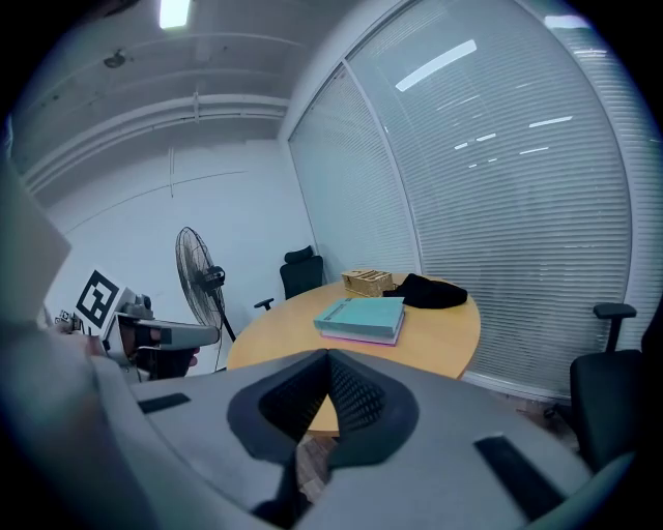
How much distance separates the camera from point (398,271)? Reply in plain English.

Around 95.6 centimeters.

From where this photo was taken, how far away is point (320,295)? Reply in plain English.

I'd estimate 92.3 centimeters.

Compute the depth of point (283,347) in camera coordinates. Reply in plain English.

Looks like 47.3 centimeters.

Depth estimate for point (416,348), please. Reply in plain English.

I'd estimate 32.2 centimeters.

